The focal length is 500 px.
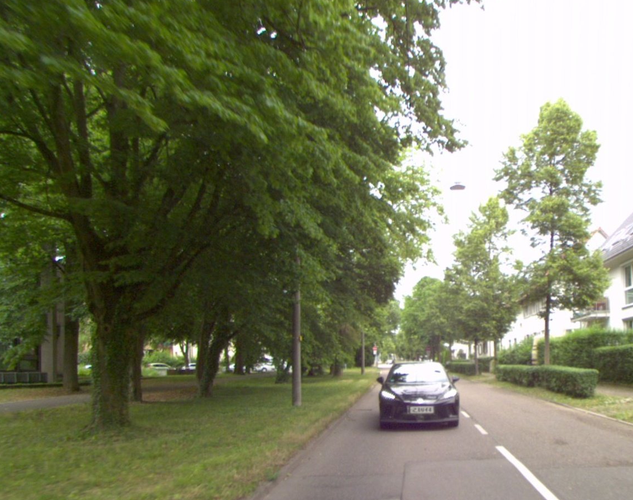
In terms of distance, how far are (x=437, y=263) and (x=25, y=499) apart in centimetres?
3474

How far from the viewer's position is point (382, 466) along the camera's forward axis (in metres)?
7.43

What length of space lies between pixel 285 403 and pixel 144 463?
10.3m

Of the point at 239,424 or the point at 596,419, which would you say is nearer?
the point at 596,419

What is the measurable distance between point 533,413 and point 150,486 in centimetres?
1019

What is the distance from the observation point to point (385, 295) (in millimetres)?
23339

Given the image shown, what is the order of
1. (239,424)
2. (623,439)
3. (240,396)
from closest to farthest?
(623,439)
(239,424)
(240,396)

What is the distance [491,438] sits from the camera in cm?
906

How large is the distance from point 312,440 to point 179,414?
821 cm

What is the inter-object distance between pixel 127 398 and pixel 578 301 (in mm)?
16205

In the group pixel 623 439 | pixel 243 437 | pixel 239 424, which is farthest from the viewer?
pixel 239 424

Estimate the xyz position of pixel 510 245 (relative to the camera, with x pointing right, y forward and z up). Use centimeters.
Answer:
(1190, 2958, 47)

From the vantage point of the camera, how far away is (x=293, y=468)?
734 centimetres

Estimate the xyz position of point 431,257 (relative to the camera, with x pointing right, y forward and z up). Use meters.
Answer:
(9.47, 40.17, -0.45)

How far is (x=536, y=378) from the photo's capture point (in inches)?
790

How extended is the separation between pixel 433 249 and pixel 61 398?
103 ft

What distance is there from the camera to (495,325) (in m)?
27.4

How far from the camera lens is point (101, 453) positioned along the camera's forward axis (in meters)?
9.78

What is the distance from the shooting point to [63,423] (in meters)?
14.9

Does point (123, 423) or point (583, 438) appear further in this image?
point (123, 423)

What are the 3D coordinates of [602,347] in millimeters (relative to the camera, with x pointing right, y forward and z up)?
(13092, 20585, -4143)

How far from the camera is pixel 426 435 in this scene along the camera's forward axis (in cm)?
984

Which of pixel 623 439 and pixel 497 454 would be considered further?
pixel 623 439
